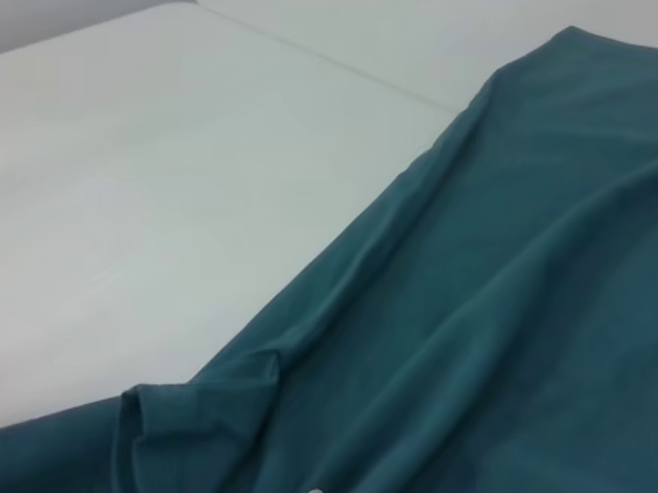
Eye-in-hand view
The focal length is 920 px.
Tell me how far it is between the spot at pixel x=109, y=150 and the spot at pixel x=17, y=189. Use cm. That's roughly 6.8 centimetres.
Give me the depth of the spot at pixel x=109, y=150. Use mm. About 631 millimetres.
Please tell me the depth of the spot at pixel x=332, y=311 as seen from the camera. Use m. It's 0.442 metres away.
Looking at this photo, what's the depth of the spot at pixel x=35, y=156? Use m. About 0.634 metres.
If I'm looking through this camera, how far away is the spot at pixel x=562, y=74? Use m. The depth is 0.647 metres.
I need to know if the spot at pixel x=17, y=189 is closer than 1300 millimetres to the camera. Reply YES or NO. YES
